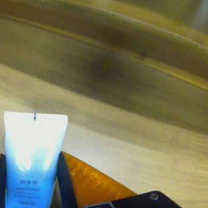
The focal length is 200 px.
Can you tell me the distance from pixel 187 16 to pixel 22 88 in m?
0.195

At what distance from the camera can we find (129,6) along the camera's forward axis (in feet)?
0.470

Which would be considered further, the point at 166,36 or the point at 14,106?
the point at 14,106

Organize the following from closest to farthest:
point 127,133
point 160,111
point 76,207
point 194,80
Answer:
point 76,207, point 127,133, point 160,111, point 194,80

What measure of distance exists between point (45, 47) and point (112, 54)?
0.093 m

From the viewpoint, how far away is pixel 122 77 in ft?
0.833

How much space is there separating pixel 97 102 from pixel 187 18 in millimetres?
140

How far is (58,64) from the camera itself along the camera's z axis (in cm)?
23.8

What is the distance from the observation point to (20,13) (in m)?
0.249

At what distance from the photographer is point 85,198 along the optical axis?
0.297 feet

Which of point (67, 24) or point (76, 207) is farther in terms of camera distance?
point (67, 24)

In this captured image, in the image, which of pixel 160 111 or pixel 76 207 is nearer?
pixel 76 207

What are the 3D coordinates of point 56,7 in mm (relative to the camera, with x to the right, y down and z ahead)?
(-31, -82, 130)

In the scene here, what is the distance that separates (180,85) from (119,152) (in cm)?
14.5

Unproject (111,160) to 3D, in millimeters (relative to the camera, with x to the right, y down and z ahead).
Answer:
(11, 65, 196)

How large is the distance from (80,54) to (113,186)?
7.92 inches

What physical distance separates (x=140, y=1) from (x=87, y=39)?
0.128 m

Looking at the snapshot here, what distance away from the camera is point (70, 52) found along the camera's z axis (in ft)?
0.832

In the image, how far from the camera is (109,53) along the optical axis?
0.271 metres

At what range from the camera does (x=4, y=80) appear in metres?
0.204

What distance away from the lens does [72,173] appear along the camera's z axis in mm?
116

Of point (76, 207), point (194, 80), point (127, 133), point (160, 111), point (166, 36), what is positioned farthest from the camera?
point (194, 80)

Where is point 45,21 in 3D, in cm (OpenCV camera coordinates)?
(-7.9, -13.7, 25.7)
